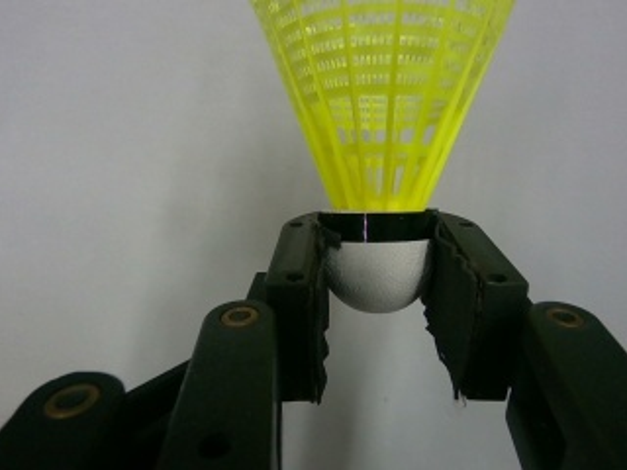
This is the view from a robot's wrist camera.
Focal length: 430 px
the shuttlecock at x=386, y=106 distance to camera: 0.09 m
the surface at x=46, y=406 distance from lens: 0.06 m
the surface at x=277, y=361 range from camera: 0.06 m
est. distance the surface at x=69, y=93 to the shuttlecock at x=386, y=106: 0.19 m
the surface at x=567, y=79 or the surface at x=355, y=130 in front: The surface at x=355, y=130
